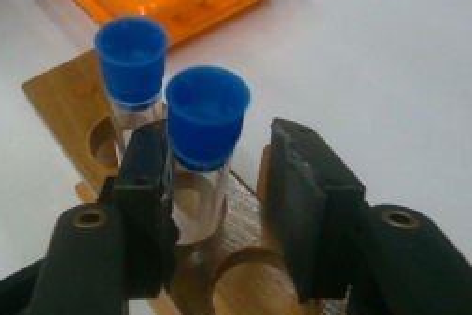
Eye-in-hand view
Operator: For a 1.1 inches opening, is the blue cap at column 206, row 92 narrow enough?
Robot: yes
Operator: Can you estimate how long the blue cap at column 206, row 92 is, in inches? Tell me briefly.
Robot: It measures roughly 0.7 inches.
